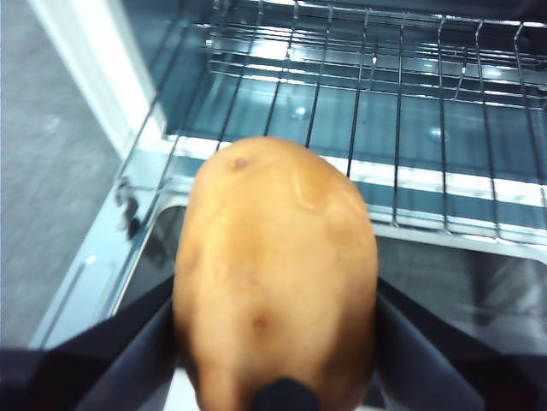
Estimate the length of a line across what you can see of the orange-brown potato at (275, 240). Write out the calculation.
Actual size ≈ 5.9 cm
Edge pixels: (275, 138), (275, 379)
Apparent size = 379 - 138 = 241 px
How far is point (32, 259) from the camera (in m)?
0.255
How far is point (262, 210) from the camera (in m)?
0.087
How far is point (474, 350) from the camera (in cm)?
8.3
